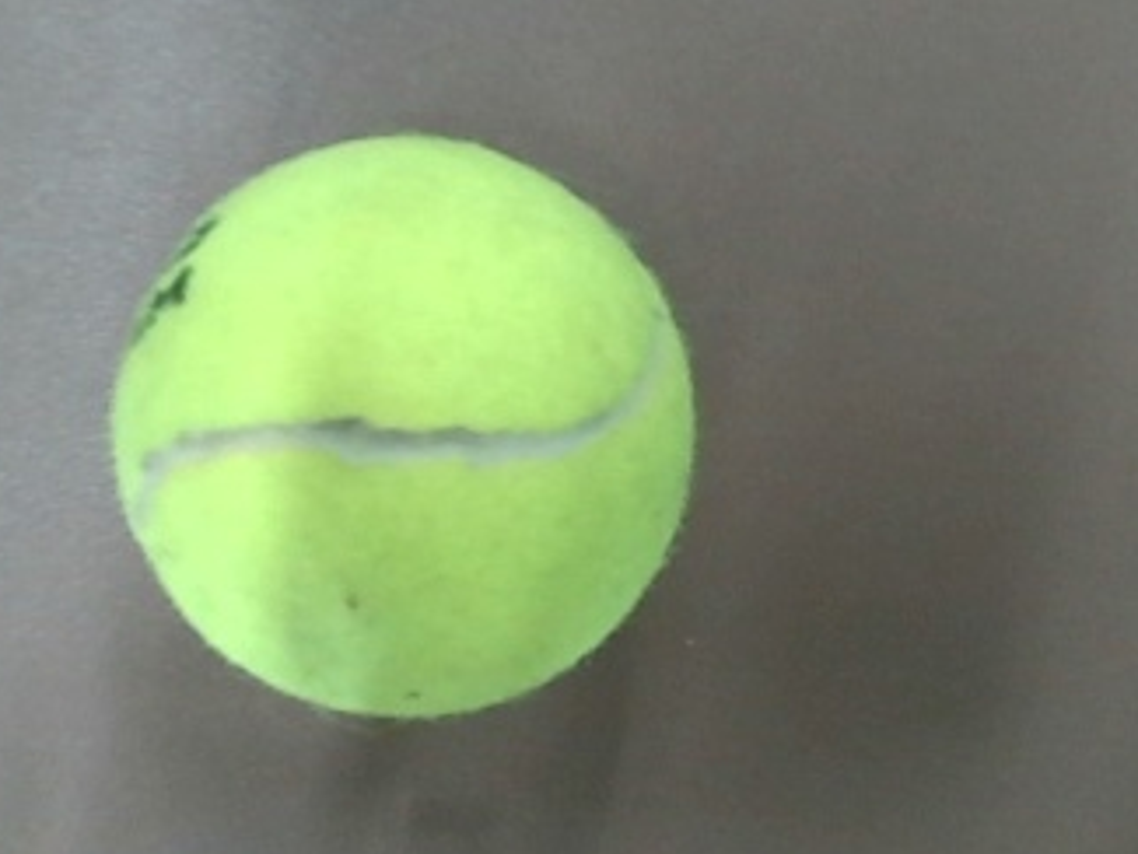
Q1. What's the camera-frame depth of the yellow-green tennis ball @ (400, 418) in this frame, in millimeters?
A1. Maybe 127 mm.

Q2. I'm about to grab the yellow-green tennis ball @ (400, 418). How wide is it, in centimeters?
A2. 5.9 cm

